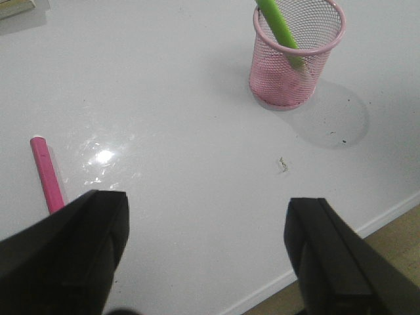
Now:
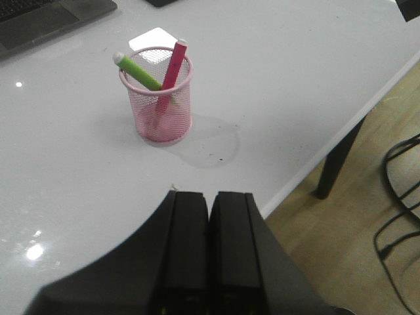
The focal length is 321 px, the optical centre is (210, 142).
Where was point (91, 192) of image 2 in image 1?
[193, 145]
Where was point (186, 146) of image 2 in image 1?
[303, 116]
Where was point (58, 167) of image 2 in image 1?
[164, 109]
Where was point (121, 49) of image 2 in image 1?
out of view
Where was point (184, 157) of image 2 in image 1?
[298, 129]
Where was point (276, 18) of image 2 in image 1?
out of view
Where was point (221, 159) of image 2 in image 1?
[343, 141]
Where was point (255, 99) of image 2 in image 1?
[399, 72]
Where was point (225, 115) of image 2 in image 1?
[357, 86]
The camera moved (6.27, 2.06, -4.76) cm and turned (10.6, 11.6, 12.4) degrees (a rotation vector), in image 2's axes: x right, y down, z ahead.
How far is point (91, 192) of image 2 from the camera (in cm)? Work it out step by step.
Same point in image 1: (193, 145)
Lens distortion: small
Corrected for the turn = (193, 145) rotated by (-10.6, -11.6, -12.4) degrees = (133, 217)
Parallax in x = 133 - 91 = 42 px
Pixels from centre = 133 - 210 = -77 px
Depth = (focal length · move right - pixels from centre · move ahead) / parallax = (321 · 6.27 - (-77) · (-4.76)) / 42 = (2012.67 - 366.52) / 42 = 1646.15 / 42 = 39.2 cm
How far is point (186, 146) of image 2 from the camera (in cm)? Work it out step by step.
Same point in image 1: (303, 116)
Lens distortion: small
Corrected for the turn = (303, 116) rotated by (-10.6, -11.6, -12.4) degrees = (235, 163)
Parallax in x = 235 - 186 = 49 px
Pixels from centre = 235 - 210 = 25 px
Depth = (focal length · move right - pixels from centre · move ahead) / parallax = (321 · 6.27 - 25 · (-4.76)) / 49 = (2012.67 - (-119)) / 49 = 2131.67 / 49 = 43.5 cm
